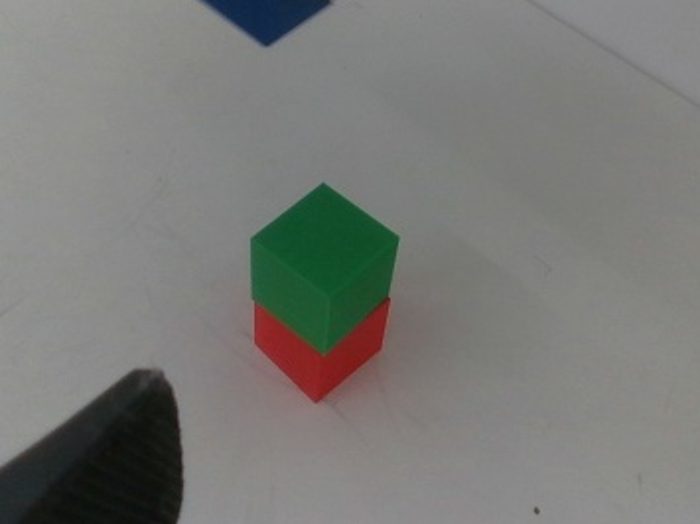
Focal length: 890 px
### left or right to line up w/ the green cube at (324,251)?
left

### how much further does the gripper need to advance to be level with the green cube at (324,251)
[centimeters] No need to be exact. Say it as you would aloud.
twenty-eight centimetres

